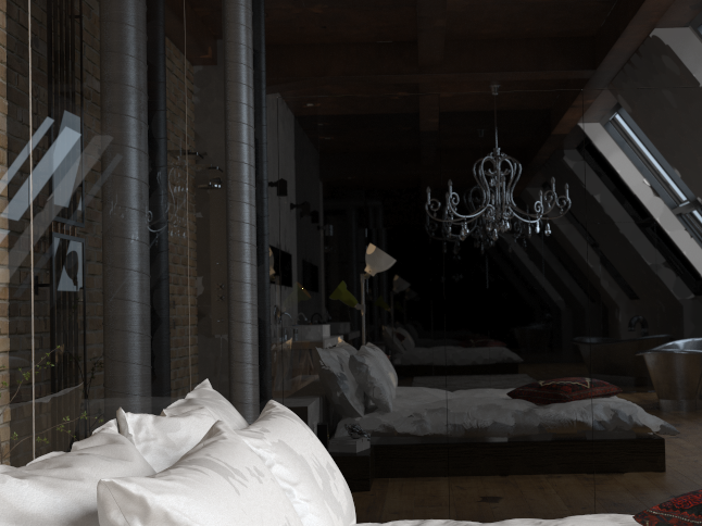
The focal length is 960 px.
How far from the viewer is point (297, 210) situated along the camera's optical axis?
4460 mm

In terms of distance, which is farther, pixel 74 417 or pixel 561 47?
pixel 561 47

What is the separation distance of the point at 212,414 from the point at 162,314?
85 centimetres

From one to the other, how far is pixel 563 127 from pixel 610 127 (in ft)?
0.70

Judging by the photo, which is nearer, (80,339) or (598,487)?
(80,339)

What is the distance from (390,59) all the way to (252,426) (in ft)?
8.40

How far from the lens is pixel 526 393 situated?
434 centimetres

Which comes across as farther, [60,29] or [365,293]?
[365,293]

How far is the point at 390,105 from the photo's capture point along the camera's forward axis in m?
4.45

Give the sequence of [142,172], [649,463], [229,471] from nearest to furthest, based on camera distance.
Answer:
[229,471], [142,172], [649,463]

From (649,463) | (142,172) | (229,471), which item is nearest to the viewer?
(229,471)

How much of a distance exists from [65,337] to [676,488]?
118 inches

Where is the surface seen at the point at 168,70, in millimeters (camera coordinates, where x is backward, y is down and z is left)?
(-3378, -663, 623)

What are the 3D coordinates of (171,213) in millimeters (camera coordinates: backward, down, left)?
(-3350, -168, 612)

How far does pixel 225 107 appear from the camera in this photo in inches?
169

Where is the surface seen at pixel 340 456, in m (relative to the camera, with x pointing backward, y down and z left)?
(-4.39, 0.88, 0.05)

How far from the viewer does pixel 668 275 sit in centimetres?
432

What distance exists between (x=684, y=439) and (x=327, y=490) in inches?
99.0

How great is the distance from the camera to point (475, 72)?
443 centimetres

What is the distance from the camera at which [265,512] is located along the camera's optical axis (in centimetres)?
165

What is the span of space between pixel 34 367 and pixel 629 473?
2975 millimetres

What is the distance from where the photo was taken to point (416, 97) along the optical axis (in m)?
4.45

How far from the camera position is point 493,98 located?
442cm
